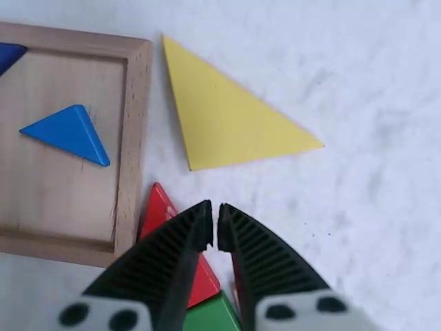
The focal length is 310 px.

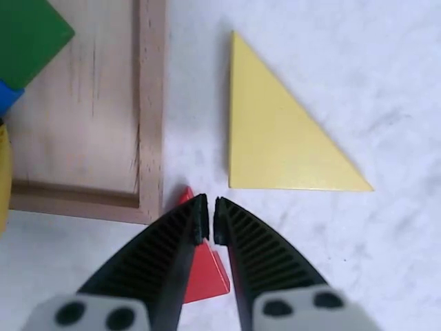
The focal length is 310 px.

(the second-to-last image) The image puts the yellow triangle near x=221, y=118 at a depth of 6.1 inches.
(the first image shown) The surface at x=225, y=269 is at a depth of 7.0 inches.
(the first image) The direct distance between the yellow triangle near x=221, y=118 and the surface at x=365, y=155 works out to 3.1 inches.
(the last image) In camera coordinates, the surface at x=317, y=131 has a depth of 5.4 inches.
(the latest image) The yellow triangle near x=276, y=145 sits 5.5 inches from the camera.
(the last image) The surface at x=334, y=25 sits 5.1 inches from the camera.
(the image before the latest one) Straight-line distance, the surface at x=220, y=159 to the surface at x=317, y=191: 2.2 inches.
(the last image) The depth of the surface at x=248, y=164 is 5.7 inches.
